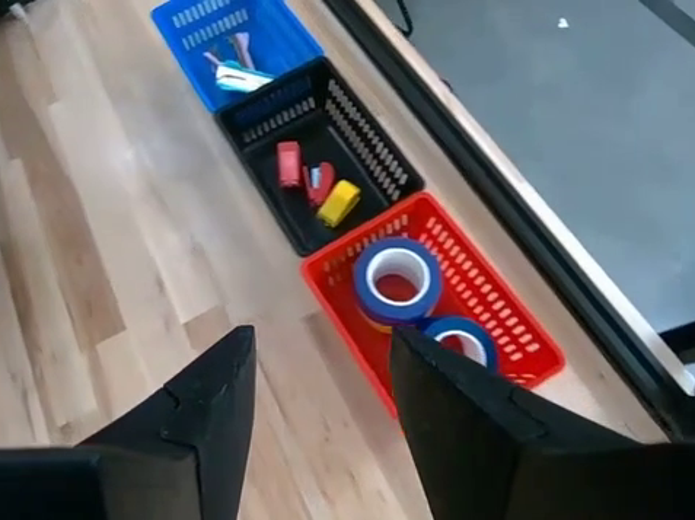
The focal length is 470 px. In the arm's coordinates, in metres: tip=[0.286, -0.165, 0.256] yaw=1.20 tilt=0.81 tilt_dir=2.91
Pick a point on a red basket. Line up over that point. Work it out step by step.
Red basket: pixel (494, 328)
Spot straight below the gripper: (348, 437)
Offset right in the picture ≈ 0.113 m
Offset up in the picture ≈ 0.074 m
Picture right, in the arm's axes = (cos(yaw), sin(yaw)) = (cos(1.20), sin(1.20)) = (0.362, 0.932)
Picture up, in the arm's axes = (-sin(yaw), cos(yaw)) = (-0.932, 0.362)
Move = offset right × picture right + offset up × picture up = 0.113 × (0.362, 0.932) + 0.074 × (-0.932, 0.362) = (-0.028, 0.132) m
New position = tip + move = (0.286, -0.165) + (-0.028, 0.132) = (0.258, -0.033) m
Distance to move = √((-0.028)² + 0.132²) = 0.135 m
Already lined up (within 0.02 m)? 0.135 ≥ 0.02, so no
